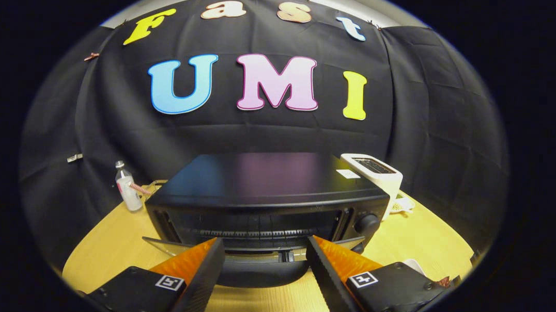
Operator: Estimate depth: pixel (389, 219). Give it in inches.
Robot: Approx. 14.7 inches
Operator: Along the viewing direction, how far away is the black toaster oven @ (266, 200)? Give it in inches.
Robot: Approx. 7.2 inches
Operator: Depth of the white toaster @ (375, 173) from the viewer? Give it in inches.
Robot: Approx. 14.7 inches
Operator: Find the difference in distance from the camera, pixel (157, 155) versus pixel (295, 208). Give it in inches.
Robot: Approx. 18.8 inches
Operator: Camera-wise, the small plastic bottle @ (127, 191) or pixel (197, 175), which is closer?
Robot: Pixel (197, 175)
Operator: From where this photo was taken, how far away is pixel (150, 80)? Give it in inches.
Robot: Approx. 21.8 inches
